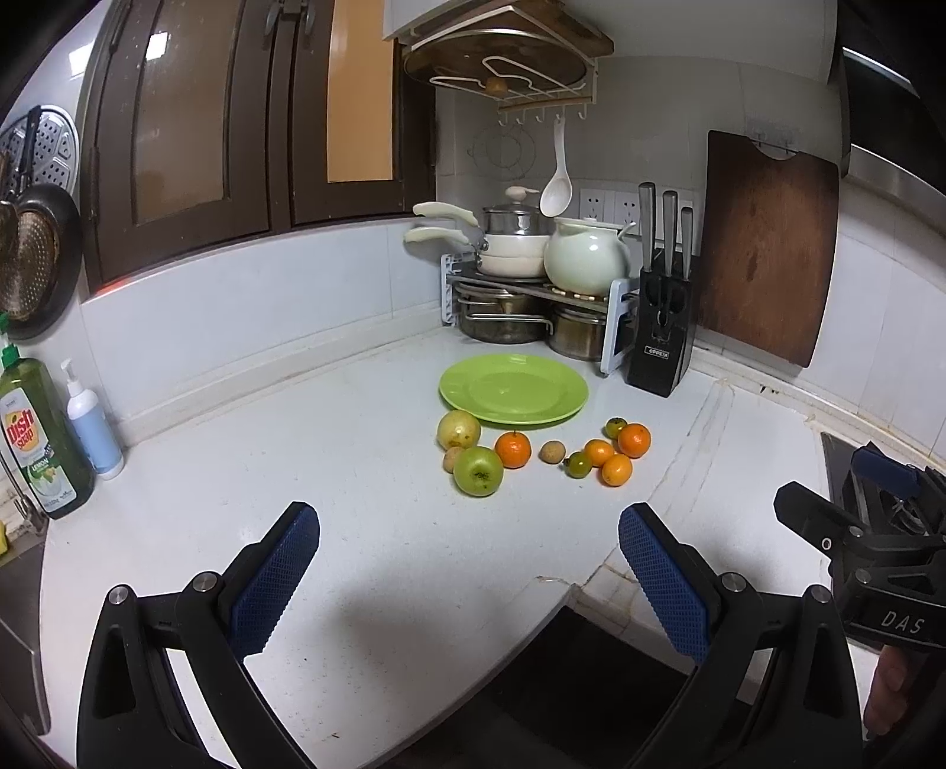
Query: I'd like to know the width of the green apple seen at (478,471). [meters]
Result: 0.048 m
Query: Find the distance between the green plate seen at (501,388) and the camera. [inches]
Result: 22.0 in
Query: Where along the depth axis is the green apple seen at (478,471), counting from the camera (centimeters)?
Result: 34.4 cm
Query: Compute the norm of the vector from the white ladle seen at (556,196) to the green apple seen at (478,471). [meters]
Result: 0.563 m
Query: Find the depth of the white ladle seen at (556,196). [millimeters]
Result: 614 mm
